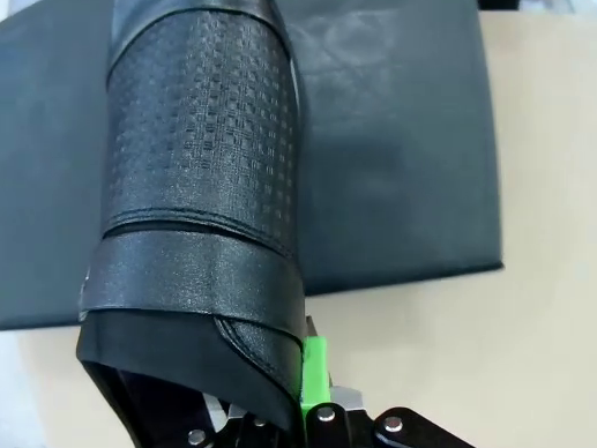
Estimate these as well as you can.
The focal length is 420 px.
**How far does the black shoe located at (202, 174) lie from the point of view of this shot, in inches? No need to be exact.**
The depth is 4 in.

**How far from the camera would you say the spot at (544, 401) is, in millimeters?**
322 mm or so.

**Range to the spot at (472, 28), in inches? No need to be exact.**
I'd say 9 in.

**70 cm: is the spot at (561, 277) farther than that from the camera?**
Nope.

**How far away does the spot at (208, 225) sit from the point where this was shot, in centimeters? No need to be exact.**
11 cm, roughly.

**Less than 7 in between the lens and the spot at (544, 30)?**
Nope.

